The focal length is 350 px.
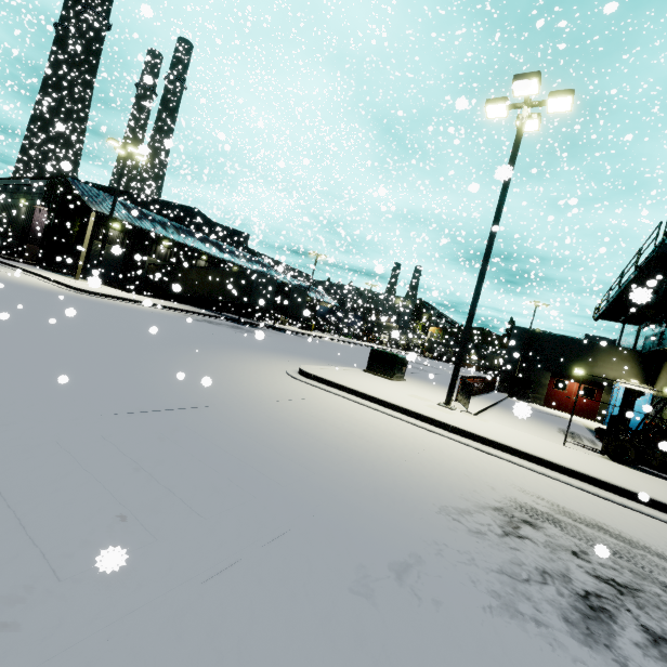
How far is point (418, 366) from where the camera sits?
3510 centimetres

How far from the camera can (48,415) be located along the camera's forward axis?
4097 mm

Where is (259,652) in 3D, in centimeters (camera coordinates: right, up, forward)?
(-42, -179, 196)

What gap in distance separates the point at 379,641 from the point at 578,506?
530 cm

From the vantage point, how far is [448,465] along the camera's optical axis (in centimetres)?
617

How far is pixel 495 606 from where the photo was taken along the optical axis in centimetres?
285

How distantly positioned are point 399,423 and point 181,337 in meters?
8.92

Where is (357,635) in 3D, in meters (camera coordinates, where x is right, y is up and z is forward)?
(0.15, -1.93, 2.24)

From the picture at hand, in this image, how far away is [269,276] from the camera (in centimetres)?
2794

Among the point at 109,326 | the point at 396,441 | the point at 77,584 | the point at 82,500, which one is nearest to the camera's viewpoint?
the point at 77,584

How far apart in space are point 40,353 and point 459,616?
301 inches

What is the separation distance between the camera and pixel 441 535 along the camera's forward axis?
3.73m

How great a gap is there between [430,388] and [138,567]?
14.3m

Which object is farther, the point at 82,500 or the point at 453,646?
the point at 82,500

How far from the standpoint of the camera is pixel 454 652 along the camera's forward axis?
231 cm

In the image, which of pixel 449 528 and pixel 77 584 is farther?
pixel 449 528

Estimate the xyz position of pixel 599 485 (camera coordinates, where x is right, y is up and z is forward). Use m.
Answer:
(5.30, -3.04, 6.96)

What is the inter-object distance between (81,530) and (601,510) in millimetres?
7370

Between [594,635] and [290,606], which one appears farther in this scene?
[594,635]

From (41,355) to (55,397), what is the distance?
238 centimetres

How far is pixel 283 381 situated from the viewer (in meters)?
9.70

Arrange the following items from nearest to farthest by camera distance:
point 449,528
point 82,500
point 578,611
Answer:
1. point 82,500
2. point 578,611
3. point 449,528

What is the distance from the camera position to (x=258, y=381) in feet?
29.1
